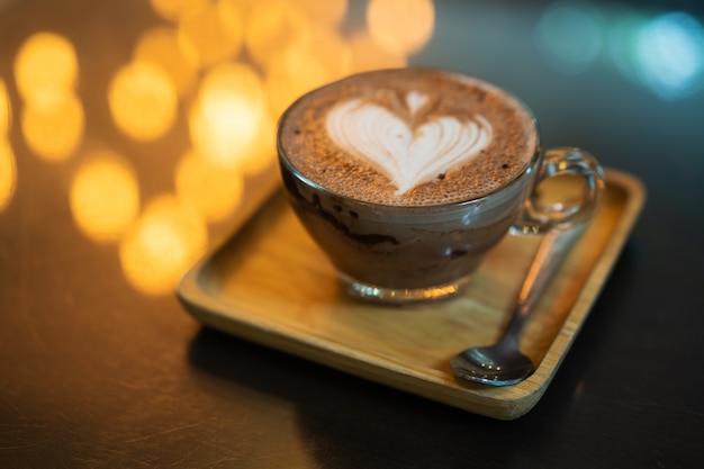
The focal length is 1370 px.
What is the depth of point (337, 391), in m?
0.49
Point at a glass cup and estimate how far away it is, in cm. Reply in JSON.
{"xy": [434, 231], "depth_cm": 48.5}
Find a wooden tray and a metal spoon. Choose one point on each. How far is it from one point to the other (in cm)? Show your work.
Wooden tray: at (404, 339), depth: about 50.9 cm
Metal spoon: at (507, 346), depth: about 49.6 cm
Difference in the image plane: about 3.7 cm
Depth difference = 50.9 - 49.6 = 1.3 cm
Total distance = sqrt(difference in the image plane^2 + depth difference^2) = sqrt(3.7^2 + 1.3^2) = 3.9 cm
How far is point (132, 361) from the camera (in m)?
0.51
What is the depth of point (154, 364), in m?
0.51
